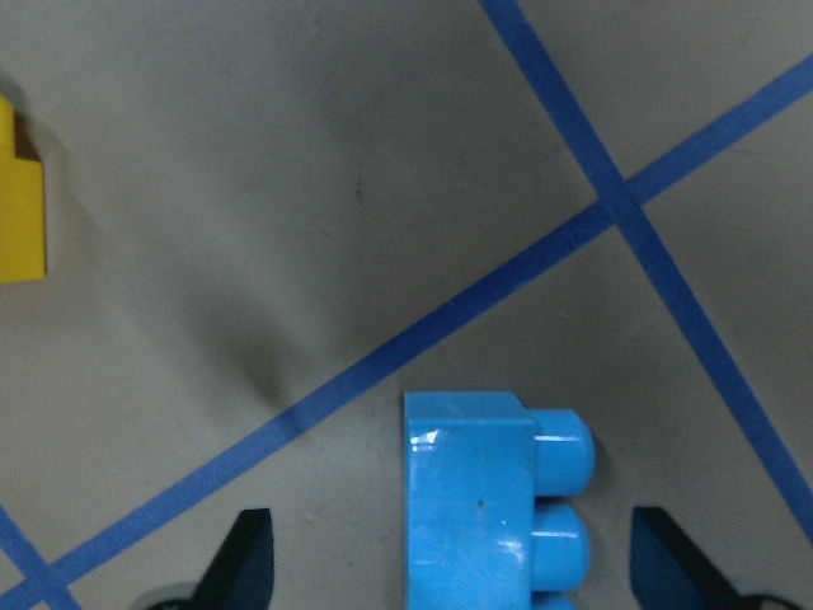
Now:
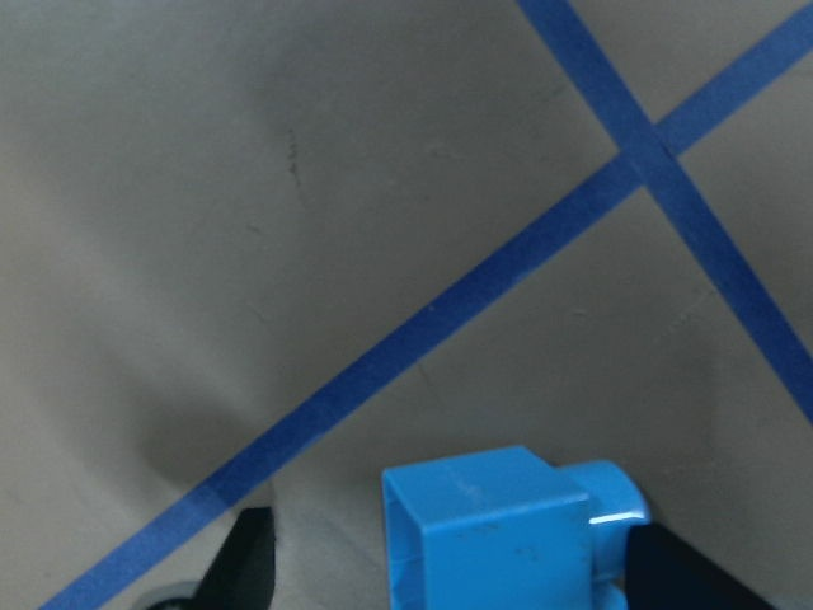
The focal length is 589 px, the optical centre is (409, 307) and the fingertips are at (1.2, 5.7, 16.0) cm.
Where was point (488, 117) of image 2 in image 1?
[503, 166]
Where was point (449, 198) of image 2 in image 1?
[470, 223]
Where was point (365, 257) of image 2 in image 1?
[405, 261]
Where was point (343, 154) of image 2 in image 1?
[395, 184]
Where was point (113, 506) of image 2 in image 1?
[203, 433]
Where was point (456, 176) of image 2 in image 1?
[477, 206]
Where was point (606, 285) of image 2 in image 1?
[583, 297]
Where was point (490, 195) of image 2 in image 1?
[501, 222]
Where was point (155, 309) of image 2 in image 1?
[248, 286]
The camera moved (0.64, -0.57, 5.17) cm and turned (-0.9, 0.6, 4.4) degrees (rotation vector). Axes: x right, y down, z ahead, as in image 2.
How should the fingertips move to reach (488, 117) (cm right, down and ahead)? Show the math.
Same point in image 1: (503, 166)
Lens distortion: small
Without the rotation = (503, 166) rotated by (0.9, -0.6, -4.4) degrees = (486, 150)
Shift in y = 150 - 117 = 33 px
Pixels from centre = 150 - 307 = -157 px
Depth = (focal length * move down - pixels from centre * move ahead) / shift = (589 * (-0.57) - (-157) * 5.17) / 33 = (-335.73 - (-811.69)) / 33 = 475.96 / 33 = 14.4 cm
Right of the camera = (x - centre x) * depth / focal length = (488 - 409) * 14.4 / 589 = 1.9 cm
Down from the camera = (y - centre y) * depth / focal length = (117 - 307) * 14.4 / 589 = -4.6 cm
Offset = (right, down, depth) - fingertips = (1.9, -4.6, 14.4) - (1.2, 5.7, 16.0) = (0.7, -10.3, -1.6) cm
Between the fingers? no
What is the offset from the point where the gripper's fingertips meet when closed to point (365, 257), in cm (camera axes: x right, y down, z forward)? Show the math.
Same point in image 1: (405, 261)
Lens distortion: small
Without the rotation = (405, 261) rotated by (0.9, -0.6, -4.4) degrees = (395, 252)
Shift in x = 395 - 365 = 30 px
Pixels from centre = 395 - 409 = -14 px
Depth = (focal length * move right - pixels from centre * move ahead) / shift = (589 * 0.64 - (-14) * 5.17) / 30 = (376.96 - (-72.38)) / 30 = 449.34 / 30 = 15.0 cm
Right of the camera = (x - centre x) * depth / focal length = (365 - 409) * 15.0 / 589 = -1.1 cm
Down from the camera = (y - centre y) * depth / focal length = (257 - 307) * 15.0 / 589 = -1.3 cm
Offset = (right, down, depth) - fingertips = (-1.1, -1.3, 15.0) - (1.2, 5.7, 16.0) = (-2.3, -7.0, -1.0) cm
Between the fingers? no
